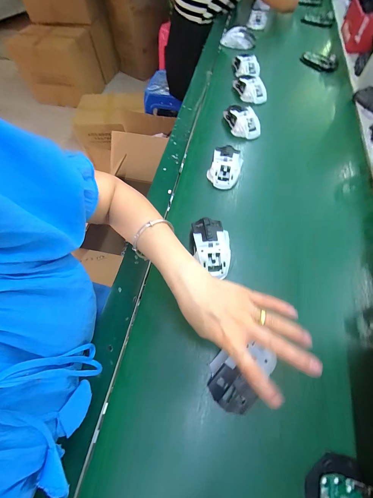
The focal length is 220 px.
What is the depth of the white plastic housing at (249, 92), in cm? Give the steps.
Edge pixels: (233, 88), (265, 88)
Physical size ≈ 8.6 cm
Size in the image = 265 - 233 = 32 px
Distance = focal length · physical size / size in the image = 220 · 8.6 / 32 = 59.1 cm
